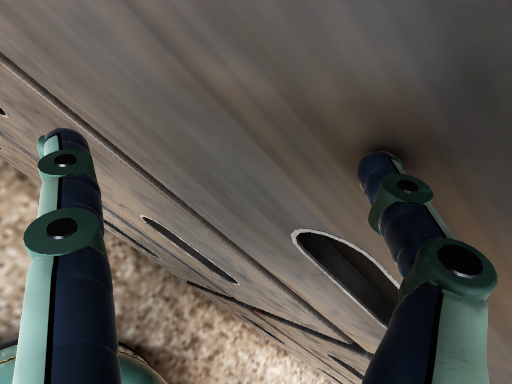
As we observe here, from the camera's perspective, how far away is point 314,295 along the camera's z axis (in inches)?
10.67

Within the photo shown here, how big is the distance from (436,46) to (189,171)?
0.453 ft

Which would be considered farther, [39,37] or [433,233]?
[39,37]

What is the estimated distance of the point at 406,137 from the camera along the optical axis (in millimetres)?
89

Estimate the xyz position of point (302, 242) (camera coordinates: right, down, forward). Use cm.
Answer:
(2.6, 2.8, 19.9)

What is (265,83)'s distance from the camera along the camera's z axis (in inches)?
3.87

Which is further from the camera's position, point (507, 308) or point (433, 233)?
point (507, 308)

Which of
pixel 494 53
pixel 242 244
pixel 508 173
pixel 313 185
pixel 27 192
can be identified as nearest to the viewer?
pixel 494 53

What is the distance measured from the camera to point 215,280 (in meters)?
0.478

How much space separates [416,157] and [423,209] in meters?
0.025

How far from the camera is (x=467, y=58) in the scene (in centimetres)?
6.5

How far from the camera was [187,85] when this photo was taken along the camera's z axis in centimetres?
11.9

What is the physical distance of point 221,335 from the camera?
2.745 feet

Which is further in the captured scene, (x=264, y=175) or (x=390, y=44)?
(x=264, y=175)

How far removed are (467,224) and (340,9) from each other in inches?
2.92

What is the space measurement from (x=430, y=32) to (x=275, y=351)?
0.980m

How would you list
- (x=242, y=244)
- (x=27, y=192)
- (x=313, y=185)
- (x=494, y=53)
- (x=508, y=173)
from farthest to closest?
(x=27, y=192) > (x=242, y=244) > (x=313, y=185) > (x=508, y=173) > (x=494, y=53)

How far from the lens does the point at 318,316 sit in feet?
1.116

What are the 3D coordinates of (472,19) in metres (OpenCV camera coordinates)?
(0.036, -0.029, 0.059)

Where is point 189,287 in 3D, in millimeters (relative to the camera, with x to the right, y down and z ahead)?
(-149, 213, 790)

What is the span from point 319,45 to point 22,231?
677 millimetres

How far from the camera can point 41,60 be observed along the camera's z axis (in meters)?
0.162

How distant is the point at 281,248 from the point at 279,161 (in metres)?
0.097
